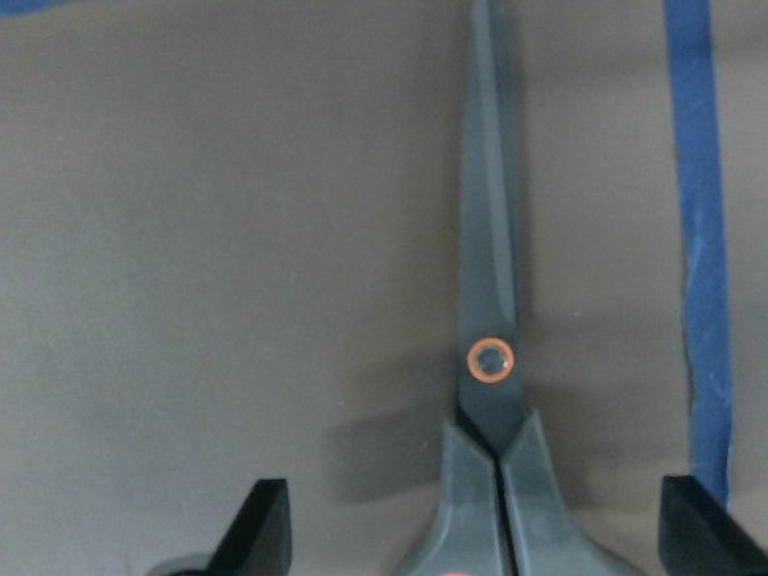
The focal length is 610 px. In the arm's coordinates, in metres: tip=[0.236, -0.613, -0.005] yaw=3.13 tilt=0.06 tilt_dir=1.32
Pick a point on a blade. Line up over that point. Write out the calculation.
Blade: at (491, 406)
Spot straight below the gripper: (470, 538)
Error right in the picture ≈ 0.006 m
Error up in the picture ≈ 0.038 m
Picture right, in the arm's axes = (cos(yaw), sin(yaw)) = (cos(3.13), sin(3.13)) = (-1.000, 0.012)
Picture up, in the arm's axes = (-sin(yaw), cos(yaw)) = (-0.012, -1.000)
Move = error right * picture right + error up * picture up = 0.006 * (-1.000, 0.012) + 0.038 * (-0.012, -1.000) = (-0.006, -0.038) m
New position = tip + move = (0.236, -0.613) + (-0.006, -0.038) = (0.230, -0.651) m
Length of the move = sqrt((-0.006)^2 + (-0.038)^2) = 0.038 m
Lined up already (within 0.02 m)? 0.038 >= 0.02, so no
